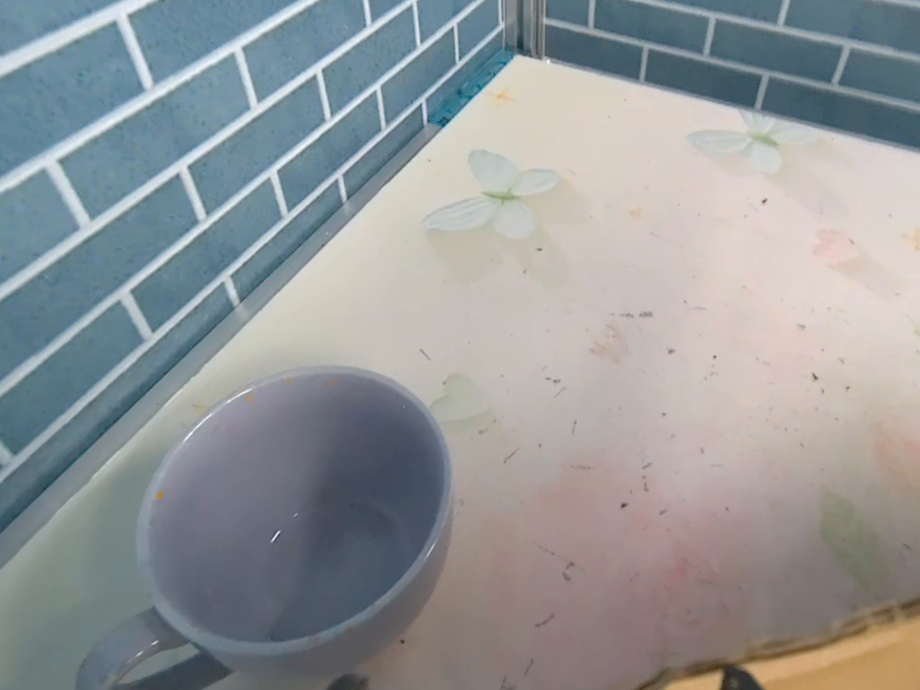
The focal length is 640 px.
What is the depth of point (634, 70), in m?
0.695
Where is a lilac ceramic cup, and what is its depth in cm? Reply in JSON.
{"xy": [297, 504], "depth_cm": 31.5}
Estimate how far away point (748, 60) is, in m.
0.642
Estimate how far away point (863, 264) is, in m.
0.457
